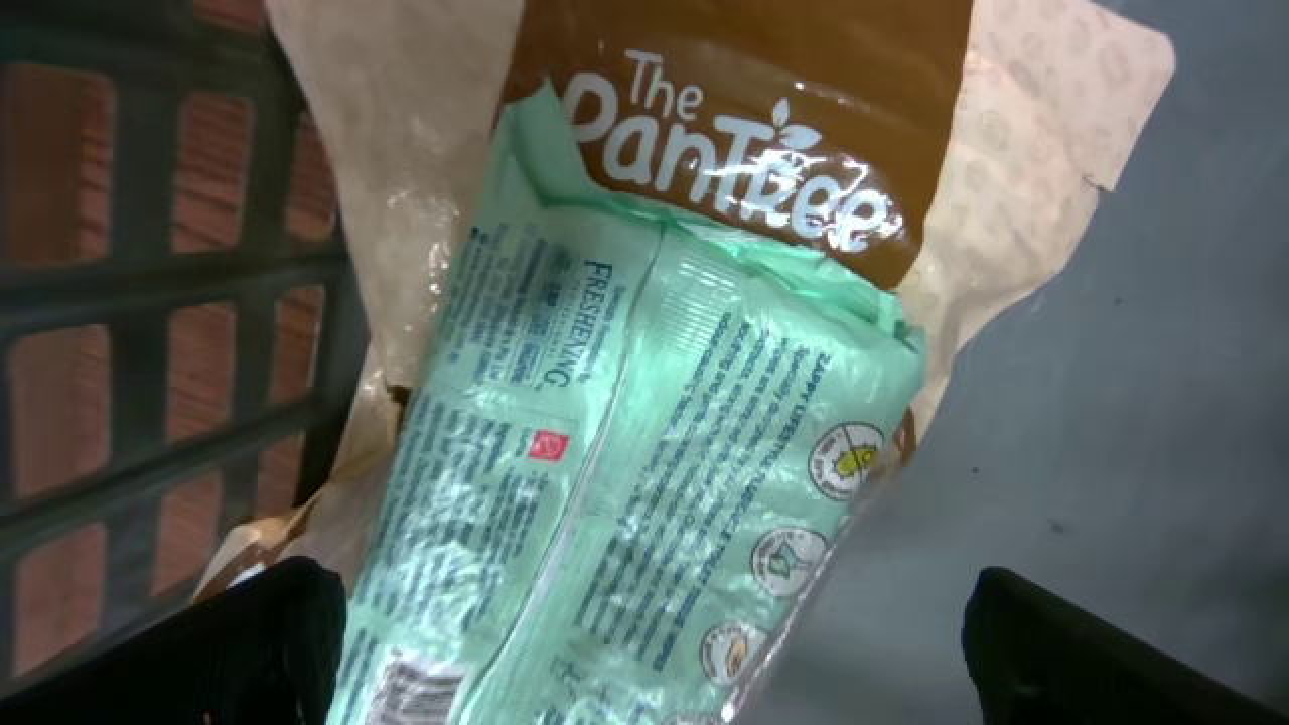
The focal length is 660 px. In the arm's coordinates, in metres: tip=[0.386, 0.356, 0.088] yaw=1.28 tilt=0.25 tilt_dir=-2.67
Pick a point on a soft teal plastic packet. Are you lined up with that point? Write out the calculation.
Soft teal plastic packet: at (655, 415)
Spot straight below the gripper: (652, 555)
Gap right in the image ≈ 0.000 m
Gap up in the image ≈ 0.024 m
Image right, in the arm's axes = (cos(yaw), sin(yaw)) = (cos(1.28), sin(1.28)) = (0.287, 0.958)
Image up, in the arm's axes = (-sin(yaw), cos(yaw)) = (-0.958, 0.287)
Move = gap right * image right + gap up * image up = 0.000 * (0.287, 0.958) + 0.024 * (-0.958, 0.287) = (-0.023, 0.007) m
New position = tip + move = (0.386, 0.356) + (-0.023, 0.007) = (0.363, 0.363) m
Length of the move = sqrt((-0.023)^2 + 0.007^2) = 0.024 m
Lined up (within 0.02 m)? 0.024 >= 0.02, so no
